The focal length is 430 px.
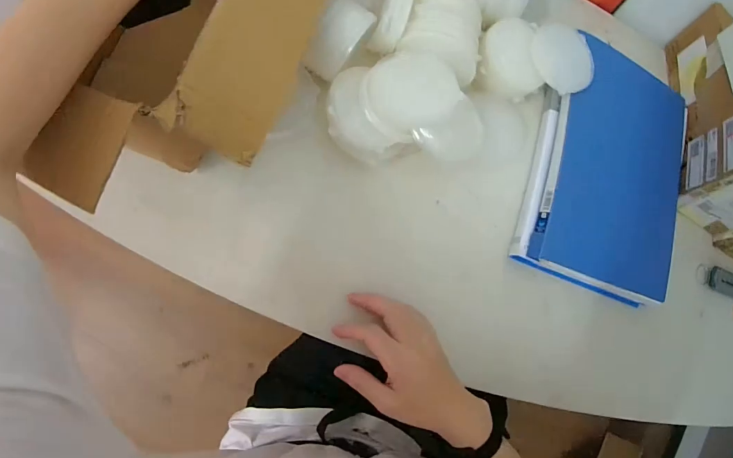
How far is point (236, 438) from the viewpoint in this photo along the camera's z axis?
551mm

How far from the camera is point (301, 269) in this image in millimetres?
437

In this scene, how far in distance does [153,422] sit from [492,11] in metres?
1.307

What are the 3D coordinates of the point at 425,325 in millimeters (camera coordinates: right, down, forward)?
(59, 96, 413)

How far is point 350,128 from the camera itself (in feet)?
1.360

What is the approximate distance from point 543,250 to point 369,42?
298 mm

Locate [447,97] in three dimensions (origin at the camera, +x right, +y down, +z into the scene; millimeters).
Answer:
(84, -129, 411)

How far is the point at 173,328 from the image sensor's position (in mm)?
1082

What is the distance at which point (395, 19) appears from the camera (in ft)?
1.315

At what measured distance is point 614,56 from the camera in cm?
47.1

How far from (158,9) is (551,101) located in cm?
46.6

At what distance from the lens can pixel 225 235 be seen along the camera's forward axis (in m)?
0.424

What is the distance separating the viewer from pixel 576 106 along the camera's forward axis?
0.456 metres

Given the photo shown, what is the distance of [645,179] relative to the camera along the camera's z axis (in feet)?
1.520

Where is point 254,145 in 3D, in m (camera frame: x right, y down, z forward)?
(-0.088, -0.065, 0.322)
